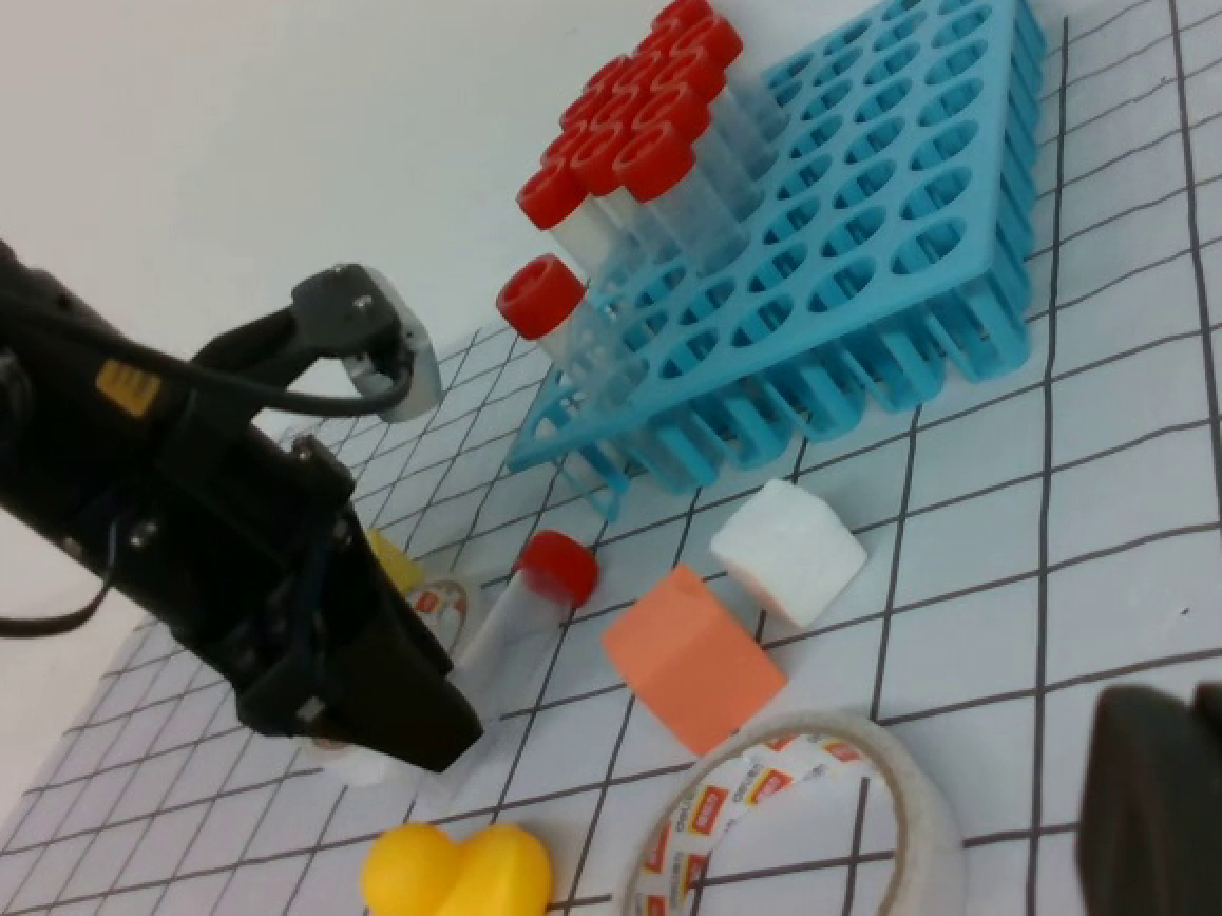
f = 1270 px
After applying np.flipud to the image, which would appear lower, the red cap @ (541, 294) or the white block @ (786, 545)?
The red cap
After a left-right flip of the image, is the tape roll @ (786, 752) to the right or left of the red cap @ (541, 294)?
Left
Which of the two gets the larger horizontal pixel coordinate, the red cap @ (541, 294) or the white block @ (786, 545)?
The white block
